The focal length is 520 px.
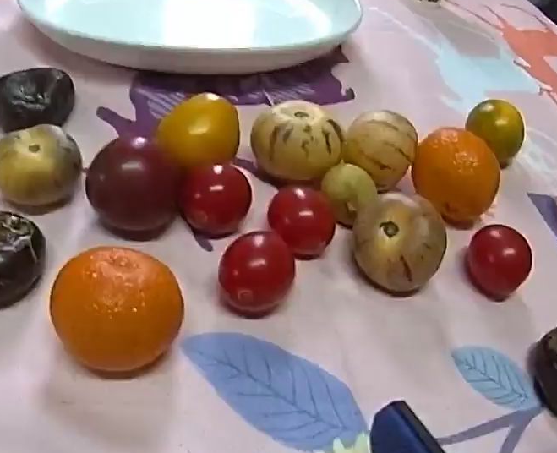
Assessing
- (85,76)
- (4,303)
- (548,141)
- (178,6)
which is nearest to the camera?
(4,303)

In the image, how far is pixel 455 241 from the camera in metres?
0.251

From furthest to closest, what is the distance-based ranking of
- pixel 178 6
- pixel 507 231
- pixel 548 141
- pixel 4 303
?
pixel 178 6
pixel 548 141
pixel 507 231
pixel 4 303

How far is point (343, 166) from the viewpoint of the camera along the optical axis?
9.42 inches

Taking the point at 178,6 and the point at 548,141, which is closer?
the point at 548,141

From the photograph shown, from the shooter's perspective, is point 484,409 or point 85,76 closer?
point 484,409

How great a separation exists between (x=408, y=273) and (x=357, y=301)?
2.4 centimetres

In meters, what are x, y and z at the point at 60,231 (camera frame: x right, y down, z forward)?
(-0.093, 0.001, 0.209)

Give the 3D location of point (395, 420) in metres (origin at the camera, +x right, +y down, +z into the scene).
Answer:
(0.026, 0.040, 0.103)

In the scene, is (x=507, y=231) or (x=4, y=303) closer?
(x=4, y=303)

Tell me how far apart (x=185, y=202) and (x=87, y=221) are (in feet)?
0.148

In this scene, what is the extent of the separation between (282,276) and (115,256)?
61mm

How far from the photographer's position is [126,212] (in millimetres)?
202

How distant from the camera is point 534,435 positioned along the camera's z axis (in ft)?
0.595

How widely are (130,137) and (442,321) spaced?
0.504 feet

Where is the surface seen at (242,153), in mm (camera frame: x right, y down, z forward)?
(-18, -38, 266)

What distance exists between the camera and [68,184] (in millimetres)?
213

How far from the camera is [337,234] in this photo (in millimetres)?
238

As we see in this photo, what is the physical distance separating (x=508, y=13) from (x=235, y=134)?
45.6cm

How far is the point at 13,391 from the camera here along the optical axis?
15.3 cm

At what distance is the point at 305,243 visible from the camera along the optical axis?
0.214 m

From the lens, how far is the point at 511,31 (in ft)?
1.572

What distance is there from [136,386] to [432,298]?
5.15 inches
